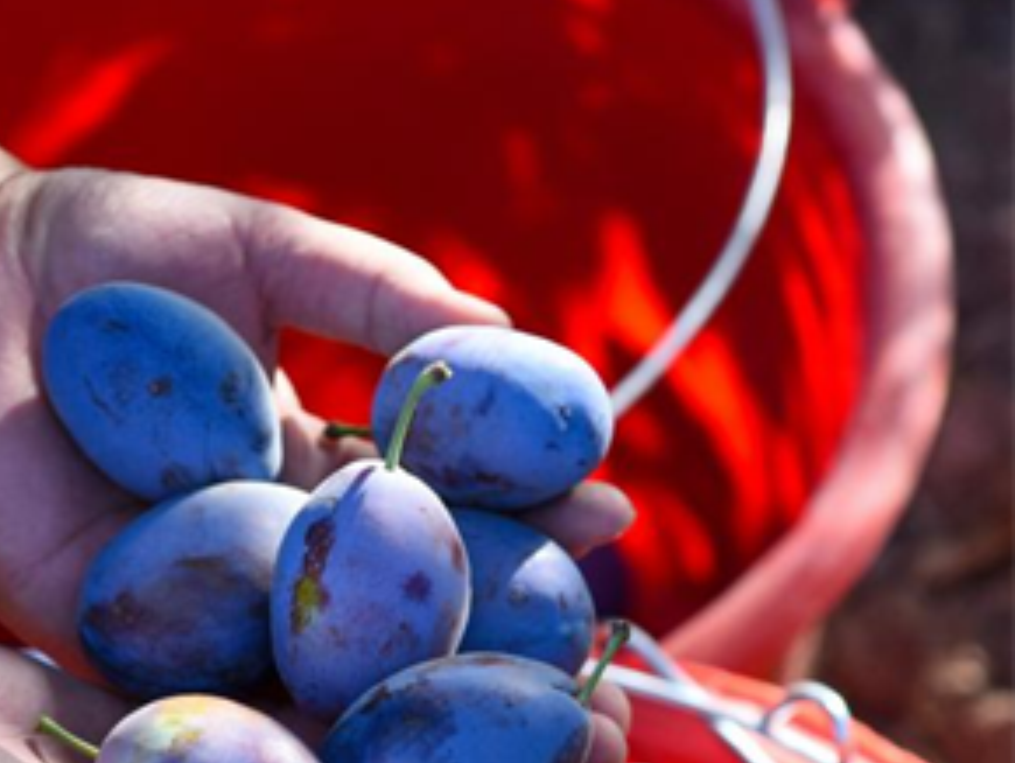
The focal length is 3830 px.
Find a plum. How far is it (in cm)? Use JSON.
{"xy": [365, 582], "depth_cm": 70.1}
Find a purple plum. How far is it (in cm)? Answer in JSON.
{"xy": [498, 418], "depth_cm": 73.7}
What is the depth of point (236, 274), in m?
0.814
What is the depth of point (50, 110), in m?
1.013
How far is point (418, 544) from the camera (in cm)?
70.1
